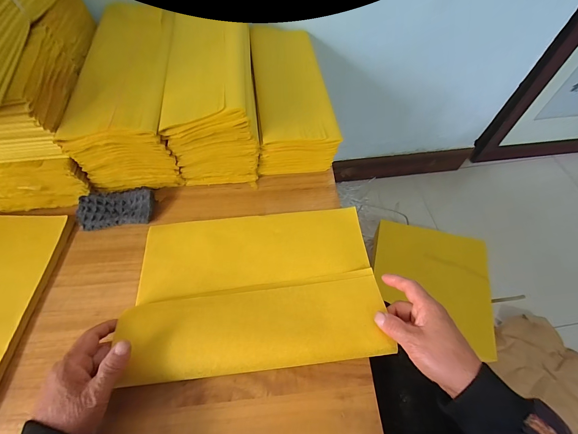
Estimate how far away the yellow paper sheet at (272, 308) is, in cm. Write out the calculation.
Opposite edges: (114, 335), (383, 304)
Physical size ≈ 35.9 cm
Size in the image = √((383 - 114)² + (335 - 304)²) = 271 px
Focal length ≈ 280 px
Distance from the camera = focal length · physical size / size in the image = 280 · 35.9 / 271 = 37.1 cm
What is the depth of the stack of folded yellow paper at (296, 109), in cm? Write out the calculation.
Opposite edges: (292, 29), (301, 173)
Physical size ≈ 26.2 cm
Size in the image = √((301 - 292)² + (173 - 29)²) = 144 px
Distance from the camera = focal length · physical size / size in the image = 280 · 26.2 / 144 = 50.9 cm
